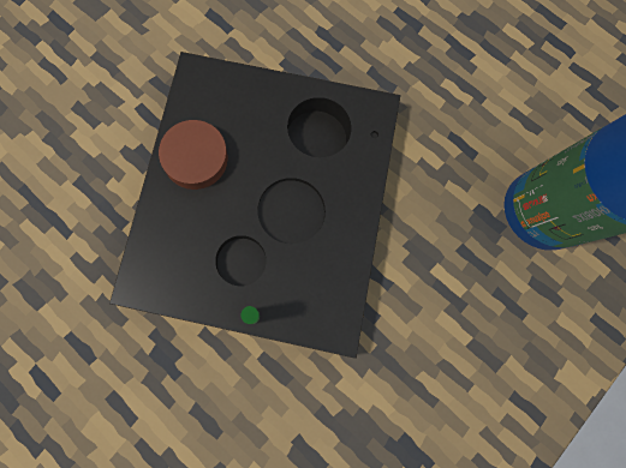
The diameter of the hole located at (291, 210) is 48mm.
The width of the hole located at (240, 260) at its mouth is 35mm.
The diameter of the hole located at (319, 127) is 47mm.
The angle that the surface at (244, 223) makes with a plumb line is 90 deg.
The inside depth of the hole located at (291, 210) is 6mm.
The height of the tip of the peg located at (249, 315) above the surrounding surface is 59mm.
